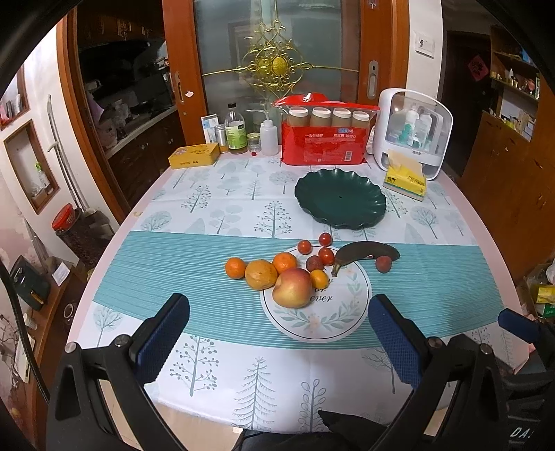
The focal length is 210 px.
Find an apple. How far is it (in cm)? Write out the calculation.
Position in the image: (291, 291)
Edge pixels: (292, 267), (292, 307)
Size in the image = 307 - 267 = 40 px
True size: about 6.2 cm
Distance = focal length * true size / size in the image = 210 * 6.2 / 40 = 32.5 cm
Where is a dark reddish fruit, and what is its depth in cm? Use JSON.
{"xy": [382, 262], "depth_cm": 37.3}
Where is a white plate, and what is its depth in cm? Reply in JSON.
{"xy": [336, 311], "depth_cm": 33.9}
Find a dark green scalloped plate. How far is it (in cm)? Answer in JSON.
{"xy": [342, 199], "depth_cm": 53.6}
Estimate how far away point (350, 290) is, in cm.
36.5
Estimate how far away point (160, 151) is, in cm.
163.1
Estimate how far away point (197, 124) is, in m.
0.770
